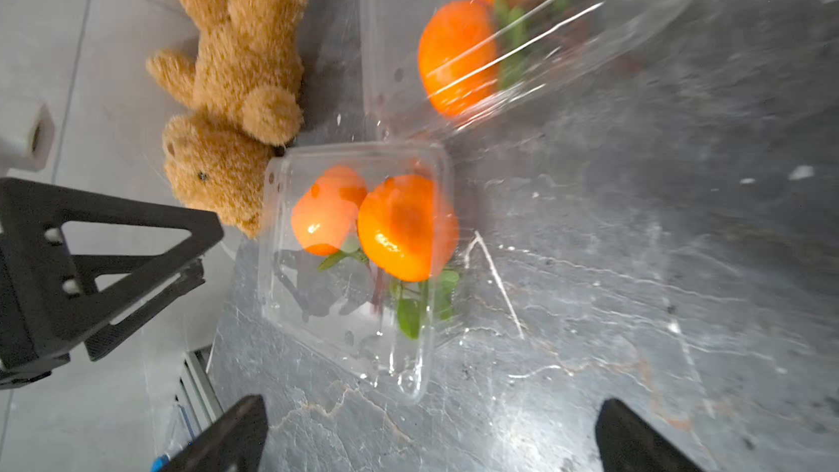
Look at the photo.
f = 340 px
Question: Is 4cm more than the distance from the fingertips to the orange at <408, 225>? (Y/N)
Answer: N

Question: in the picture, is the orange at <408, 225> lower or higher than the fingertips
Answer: higher

